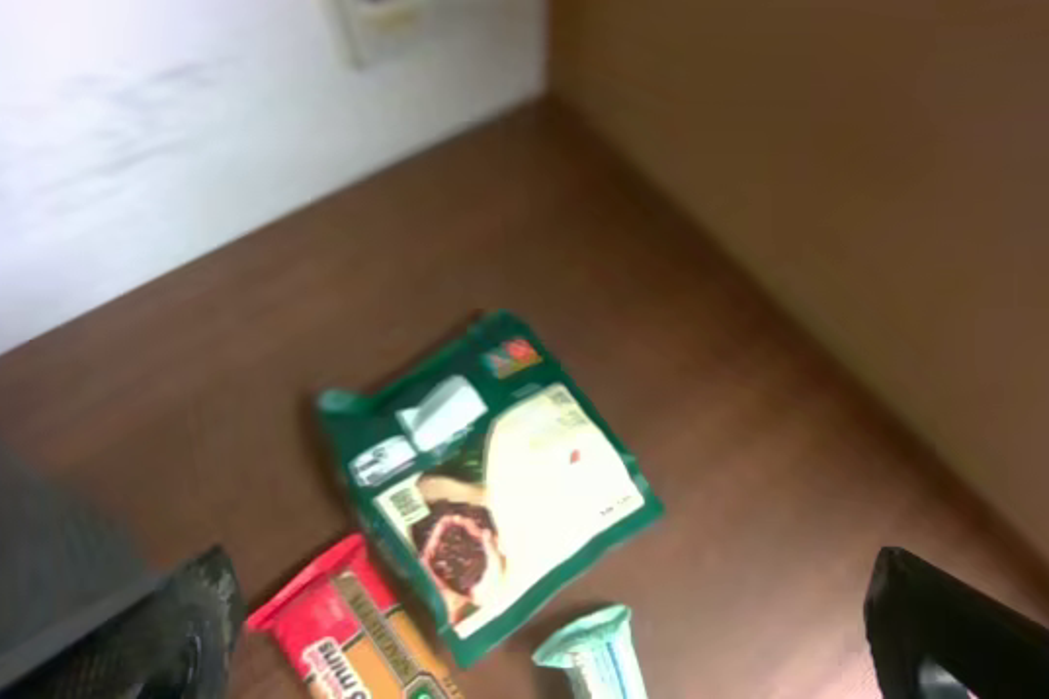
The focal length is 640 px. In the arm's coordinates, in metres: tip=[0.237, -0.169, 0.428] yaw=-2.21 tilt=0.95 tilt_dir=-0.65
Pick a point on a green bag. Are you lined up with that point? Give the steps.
Green bag: pixel (489, 471)
Going straight down, the gripper lands at: (540, 681)
Gap right in the image: about -0.043 m
Gap up in the image: about 0.143 m
Image right, in the arm's axes = (cos(yaw), sin(yaw)) = (cos(-2.21), sin(-2.21)) = (-0.597, -0.803)
Image up, in the arm's axes = (-sin(yaw), cos(yaw)) = (0.803, -0.597)
Move = gap right * image right + gap up * image up = -0.043 * (-0.597, -0.803) + 0.143 * (0.803, -0.597) = (0.140, -0.051) m
Goal = tip + move = (0.237, -0.169) + (0.140, -0.051) = (0.377, -0.220) m
Length of the move = sqrt(0.140^2 + (-0.051)^2) = 0.149 m
Lined up (within 0.02 m)? 0.149 >= 0.02, so no
